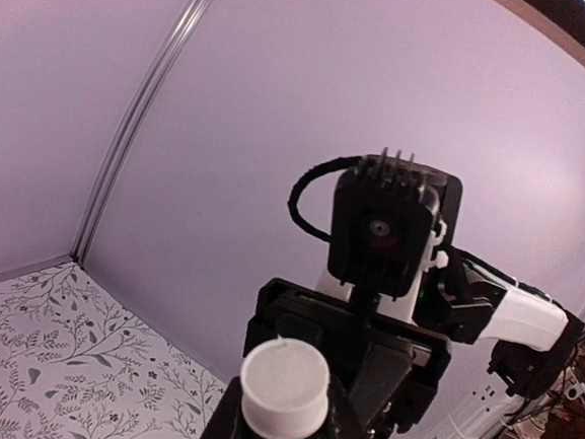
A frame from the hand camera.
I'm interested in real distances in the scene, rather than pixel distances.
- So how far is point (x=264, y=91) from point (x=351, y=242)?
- 22 inches
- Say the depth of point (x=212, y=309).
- It's roughly 26 inches from the lens.
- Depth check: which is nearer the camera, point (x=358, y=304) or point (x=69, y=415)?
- Point (x=358, y=304).
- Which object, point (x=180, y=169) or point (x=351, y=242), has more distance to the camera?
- I think point (x=180, y=169).
